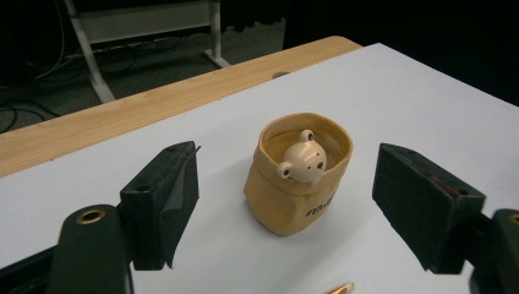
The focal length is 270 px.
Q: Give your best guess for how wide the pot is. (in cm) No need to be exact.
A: approximately 7 cm
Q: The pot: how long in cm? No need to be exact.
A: approximately 11 cm
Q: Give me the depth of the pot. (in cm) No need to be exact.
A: approximately 17 cm
